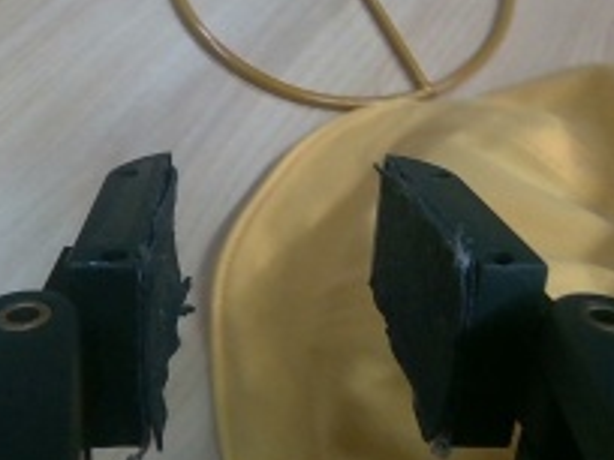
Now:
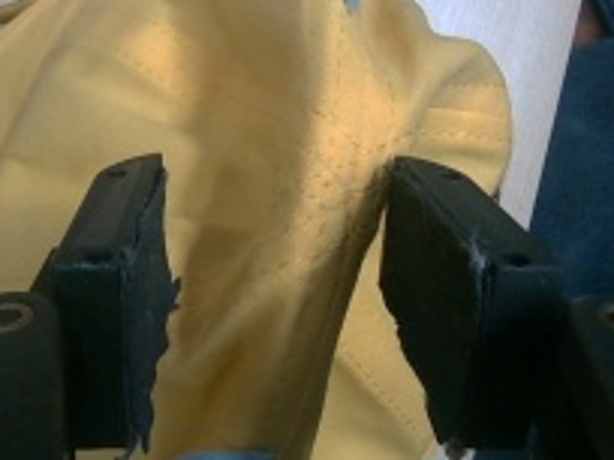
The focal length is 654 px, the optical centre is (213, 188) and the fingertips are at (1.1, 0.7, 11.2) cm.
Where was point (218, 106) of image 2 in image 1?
out of view
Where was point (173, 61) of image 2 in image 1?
[570, 158]
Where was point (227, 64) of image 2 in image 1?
out of view
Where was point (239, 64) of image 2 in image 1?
out of view
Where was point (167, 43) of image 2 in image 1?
[563, 143]
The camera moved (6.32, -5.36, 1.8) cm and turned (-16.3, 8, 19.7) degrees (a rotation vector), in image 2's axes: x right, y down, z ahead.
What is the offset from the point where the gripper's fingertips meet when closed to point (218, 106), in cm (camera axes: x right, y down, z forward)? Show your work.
Match in image 1: out of view, so can't triangulate
Estimated depth ≈ 13.6 cm
Right of the camera = (x - centre x) · depth / focal length = (218 - 213) · 13.6 / 654 = 0.1 cm
Down from the camera = (y - centre y) · depth / focal length = (106 - 188) · 13.6 / 654 = -1.7 cm
From the fingertips = (right, down, depth) - fingertips = (0.1, -1.7, 13.6) - (1.1, 0.7, 11.2) = (-1.0, -2.4, 2.4) cm
Between the fingers? no
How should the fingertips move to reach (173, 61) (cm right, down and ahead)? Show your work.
Match in image 1: (570, 158)
Lens distortion: small
With the camera's turn undone = (570, 158) rotated by (16.3, -8, -19.7) degrees = (420, -133)
Parallax in x = 420 - 173 = 247 px
Pixels from centre = 420 - 213 = 207 px
Depth = (focal length · move right - pixels from centre · move ahead) / parallax = (654 · 6.32 - 207 · 1.8) / 247 = (4133.28 - 372.6) / 247 = 3760.68 / 247 = 15.2 cm
Right of the camera = (x - centre x) · depth / focal length = (173 - 213) · 15.2 / 654 = -0.9 cm
Down from the camera = (y - centre y) · depth / focal length = (61 - 188) · 15.2 / 654 = -3.0 cm
From the fingertips = (right, down, depth) - fingertips = (-0.9, -3.0, 15.2) - (1.1, 0.7, 11.2) = (-2.0, -3.7, 4.0) cm
Between the fingers? no
